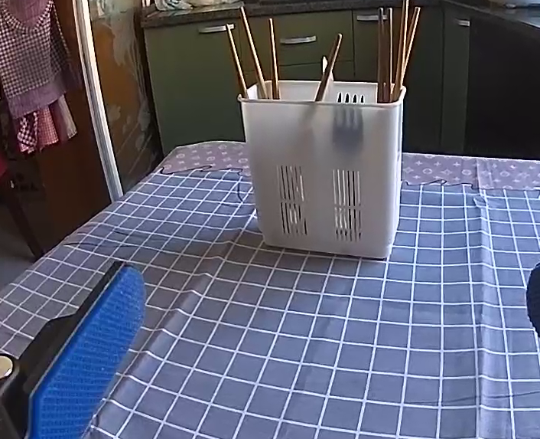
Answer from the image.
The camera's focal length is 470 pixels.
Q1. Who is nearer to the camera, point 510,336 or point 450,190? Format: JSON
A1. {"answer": "point 510,336"}

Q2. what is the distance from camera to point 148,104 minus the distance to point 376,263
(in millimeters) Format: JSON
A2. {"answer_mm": 1527}

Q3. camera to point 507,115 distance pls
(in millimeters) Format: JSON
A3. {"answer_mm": 1360}

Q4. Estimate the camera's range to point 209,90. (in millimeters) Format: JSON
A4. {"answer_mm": 1931}

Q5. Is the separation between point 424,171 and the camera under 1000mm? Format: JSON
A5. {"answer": true}

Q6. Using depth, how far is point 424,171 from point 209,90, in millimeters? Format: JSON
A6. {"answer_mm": 1498}

